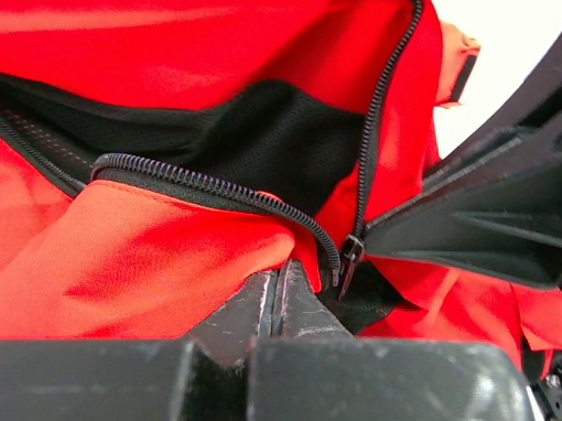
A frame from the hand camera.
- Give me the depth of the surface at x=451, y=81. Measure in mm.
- ~459 mm
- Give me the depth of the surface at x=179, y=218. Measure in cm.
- ~13 cm
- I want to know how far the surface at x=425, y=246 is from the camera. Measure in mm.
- ~173 mm
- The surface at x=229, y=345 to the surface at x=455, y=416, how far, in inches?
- ~2 in
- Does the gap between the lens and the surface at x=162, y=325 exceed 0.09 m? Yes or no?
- yes
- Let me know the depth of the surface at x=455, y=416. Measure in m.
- ~0.03 m
